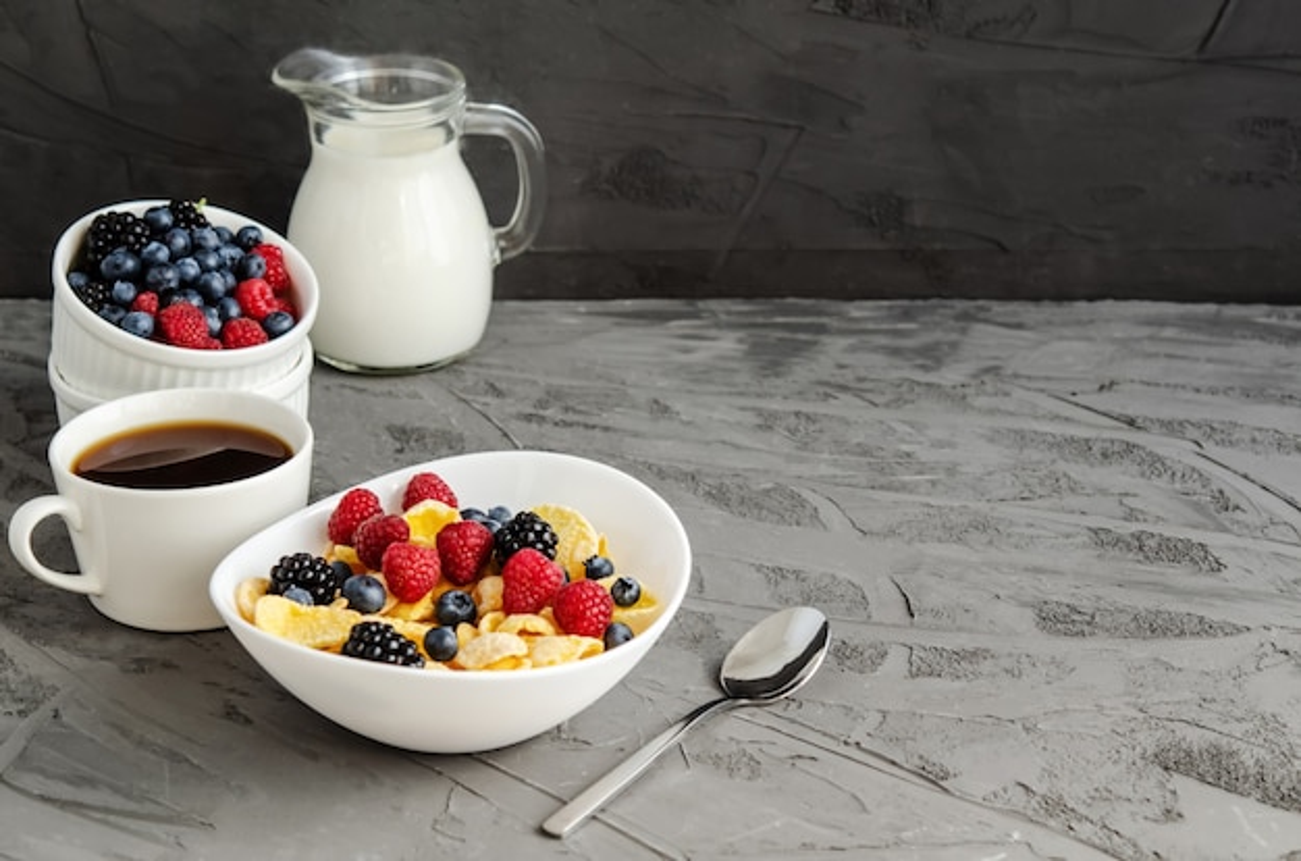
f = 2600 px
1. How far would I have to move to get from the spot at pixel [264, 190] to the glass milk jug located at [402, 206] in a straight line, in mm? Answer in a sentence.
Measured in 3D, the distance from the spot at pixel [264, 190] to the glass milk jug located at [402, 206] is 102 mm.
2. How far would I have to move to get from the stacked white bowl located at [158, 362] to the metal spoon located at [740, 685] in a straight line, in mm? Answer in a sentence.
Measured in 3D, the distance from the stacked white bowl located at [158, 362] to the metal spoon located at [740, 685] is 242 mm.
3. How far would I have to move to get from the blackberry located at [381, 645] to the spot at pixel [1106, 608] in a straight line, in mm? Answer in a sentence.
Measured in 3D, the distance from the blackberry located at [381, 645] to the spot at pixel [1106, 608] is 279 mm.
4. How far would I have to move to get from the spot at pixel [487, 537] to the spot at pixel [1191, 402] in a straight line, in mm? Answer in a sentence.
Measured in 3D, the distance from the spot at pixel [487, 537] to the spot at pixel [1191, 402] is 361 mm.
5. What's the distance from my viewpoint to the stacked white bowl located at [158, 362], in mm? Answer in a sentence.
The range from the camera to the stacked white bowl located at [158, 362] is 931 mm.
